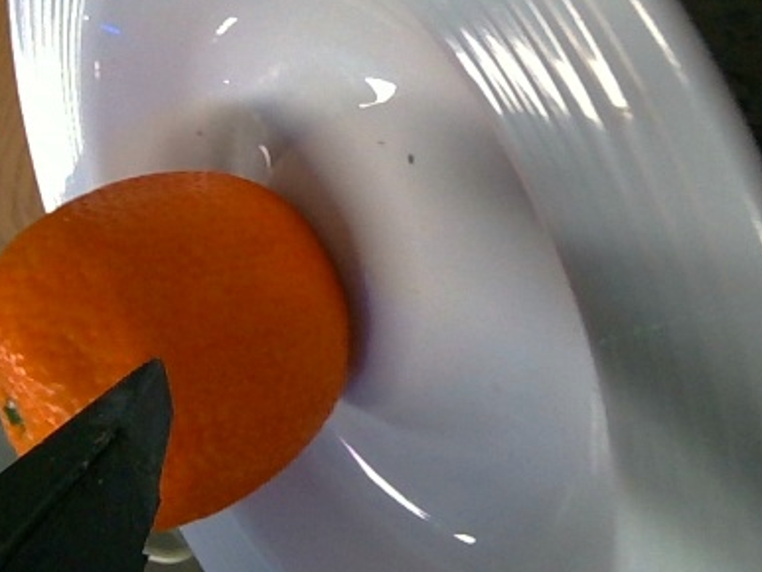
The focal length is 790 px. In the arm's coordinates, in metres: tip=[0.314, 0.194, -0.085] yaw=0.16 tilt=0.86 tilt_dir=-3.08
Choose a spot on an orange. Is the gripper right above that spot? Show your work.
Orange: at (190, 271)
Going straight down, the gripper lands at: (475, 379)
Error right in the picture ≈ -0.062 m
Error up in the picture ≈ -0.009 m (measured in the arm's xy plane; from this camera angle, the point appears above the landing spot)
Picture right, in the arm's axes = (cos(yaw), sin(yaw)) = (cos(0.16), sin(0.16)) = (0.987, 0.159)
Picture up, in the arm's axes = (-sin(yaw), cos(yaw)) = (-0.159, 0.987)
Move = error right × picture right + error up × picture up = -0.062 × (0.987, 0.159) + (-0.009) × (-0.159, 0.987) = (-0.060, -0.019) m
Goal = tip + move = (0.314, 0.194) + (-0.060, -0.019) = (0.254, 0.175) m
Length of the move = √((-0.060)² + (-0.019)²) = 0.063 m
Lined up (within 0.02 m)? 0.063 ≥ 0.02, so no
